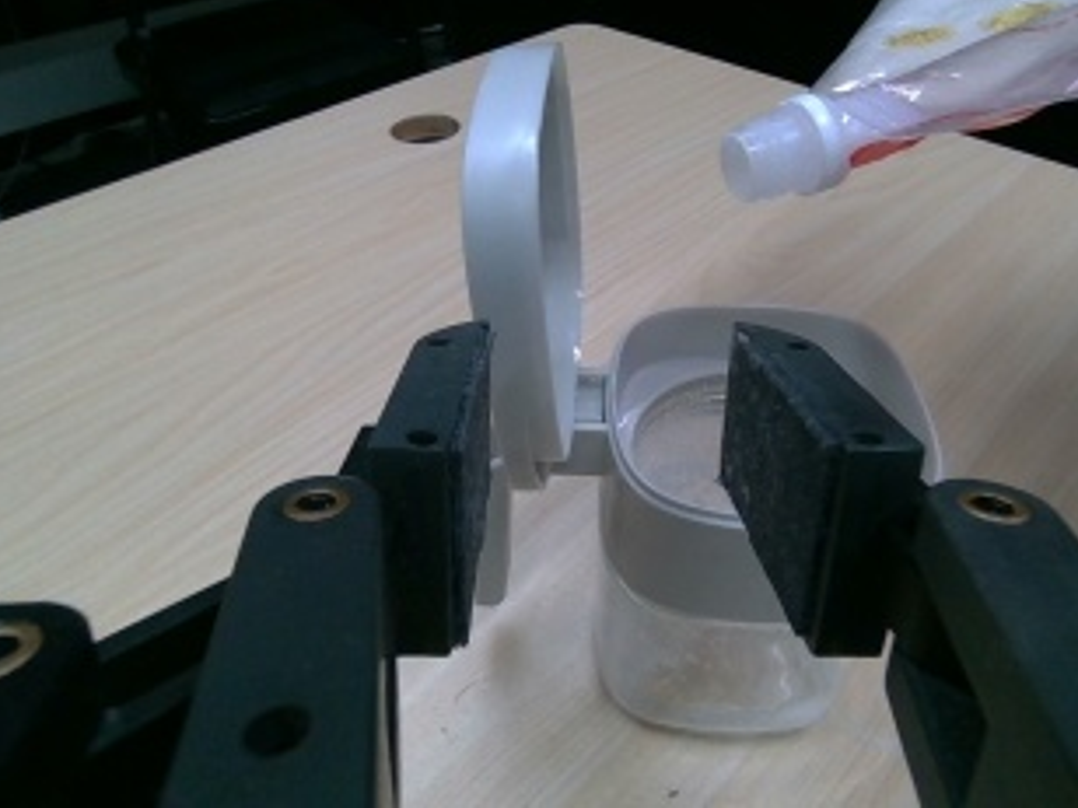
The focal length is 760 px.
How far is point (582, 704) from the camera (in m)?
0.23
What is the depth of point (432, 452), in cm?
7.8
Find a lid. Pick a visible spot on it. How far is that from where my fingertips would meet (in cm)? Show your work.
Where the fingertips would meet: at (627, 402), depth ≈ 11.2 cm
Lid: at (519, 201), depth ≈ 11.4 cm
Forward = object depth - fingertip depth = 11.4 - 11.2 = 0.2 cm
Right of the fingertips ≈ -1.6 cm
Down from the fingertips ≈ -3.0 cm
Total distance = √(forward² + right² + down²) = √(0.2² + (-1.6)² + (-3.0)²) = 3.4 cm
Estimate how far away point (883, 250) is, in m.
0.41
